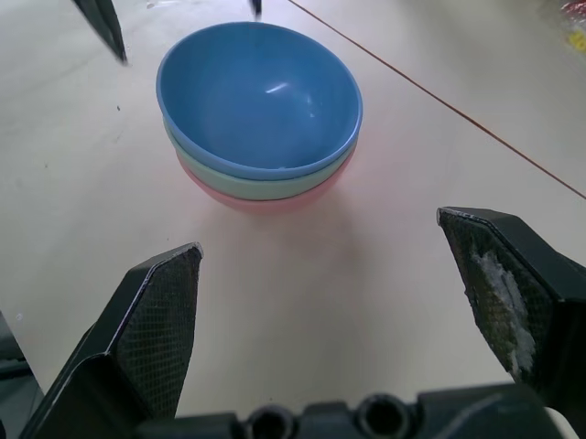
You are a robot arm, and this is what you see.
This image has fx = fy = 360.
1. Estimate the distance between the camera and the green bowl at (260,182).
About 0.198 meters
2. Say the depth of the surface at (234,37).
About 0.253 meters
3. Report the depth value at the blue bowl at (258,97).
About 0.277 meters
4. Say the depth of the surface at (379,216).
About 0.281 meters
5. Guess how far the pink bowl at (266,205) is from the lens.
About 0.226 meters
